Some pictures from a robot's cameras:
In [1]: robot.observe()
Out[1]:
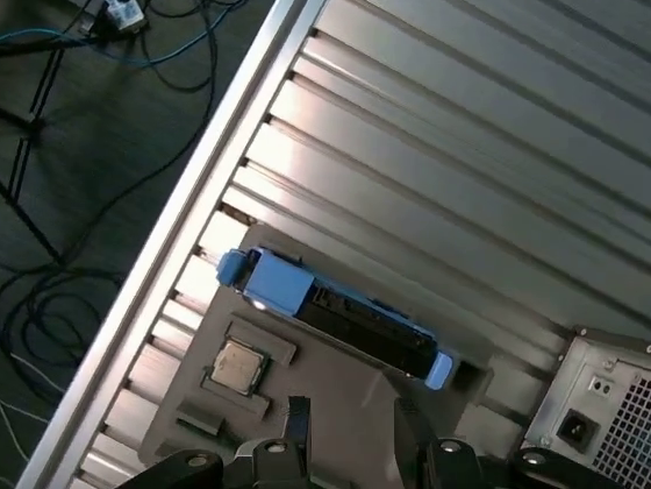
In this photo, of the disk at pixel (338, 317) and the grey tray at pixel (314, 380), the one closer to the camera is the disk.
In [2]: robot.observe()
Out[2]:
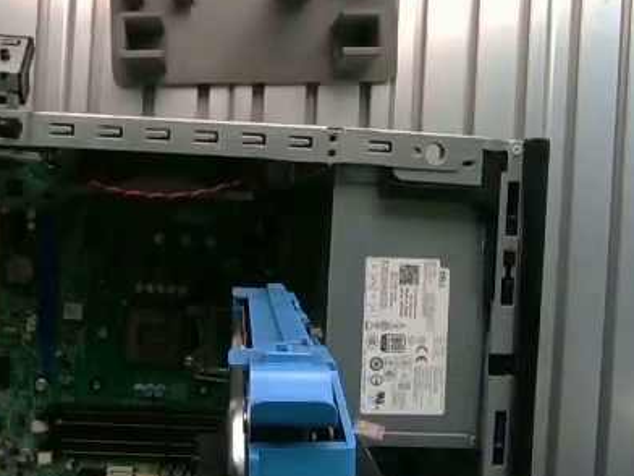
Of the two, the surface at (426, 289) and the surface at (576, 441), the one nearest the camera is the surface at (426, 289).
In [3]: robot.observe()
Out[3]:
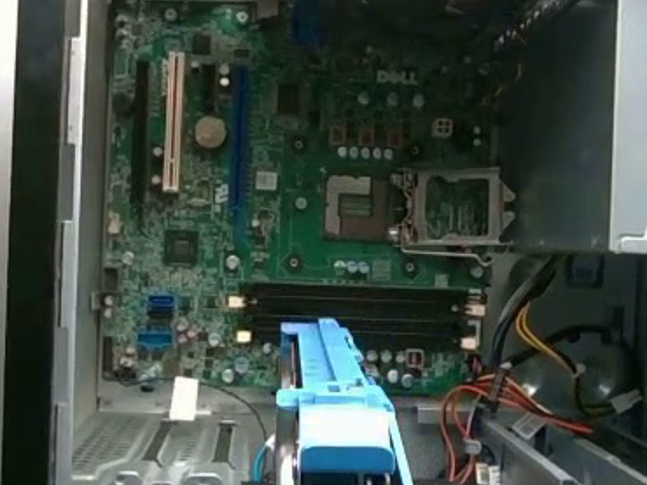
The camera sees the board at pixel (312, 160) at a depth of 44 cm.
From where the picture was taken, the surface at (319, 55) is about 44 cm away.
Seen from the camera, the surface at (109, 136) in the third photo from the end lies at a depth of 118 cm.
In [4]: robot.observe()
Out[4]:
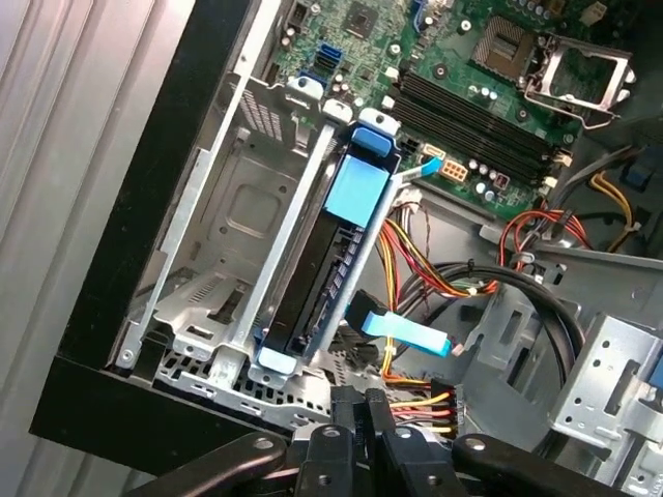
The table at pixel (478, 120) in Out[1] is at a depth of 38 cm.
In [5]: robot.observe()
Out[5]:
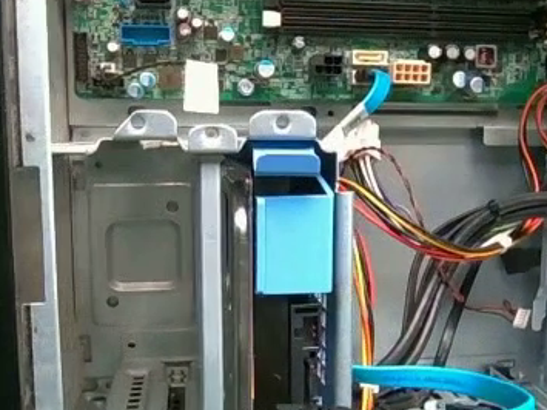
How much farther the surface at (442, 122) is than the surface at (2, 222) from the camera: 19 cm.
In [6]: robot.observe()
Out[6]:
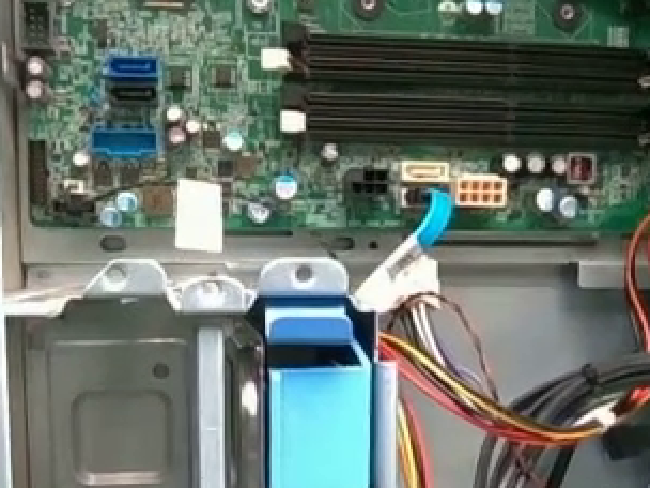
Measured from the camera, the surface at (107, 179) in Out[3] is 43 cm away.
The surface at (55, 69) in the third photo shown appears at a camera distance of 28 cm.
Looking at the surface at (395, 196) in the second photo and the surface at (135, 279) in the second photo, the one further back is the surface at (135, 279) in the second photo.
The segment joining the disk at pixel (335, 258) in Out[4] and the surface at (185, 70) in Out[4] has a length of 10 cm.
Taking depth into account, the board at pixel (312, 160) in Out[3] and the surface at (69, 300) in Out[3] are 20 cm apart.
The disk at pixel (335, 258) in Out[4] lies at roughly 19 cm from the camera.
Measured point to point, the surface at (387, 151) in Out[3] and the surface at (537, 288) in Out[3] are 13 cm apart.
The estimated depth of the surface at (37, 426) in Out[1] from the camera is 118 cm.
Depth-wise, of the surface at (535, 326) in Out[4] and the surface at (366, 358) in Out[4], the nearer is the surface at (366, 358) in Out[4].
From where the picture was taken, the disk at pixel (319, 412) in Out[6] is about 17 cm away.
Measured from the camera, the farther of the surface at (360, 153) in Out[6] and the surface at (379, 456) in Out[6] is the surface at (360, 153) in Out[6].
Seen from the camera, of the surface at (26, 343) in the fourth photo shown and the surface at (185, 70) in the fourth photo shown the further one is the surface at (26, 343) in the fourth photo shown.
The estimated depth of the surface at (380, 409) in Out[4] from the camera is 13 cm.
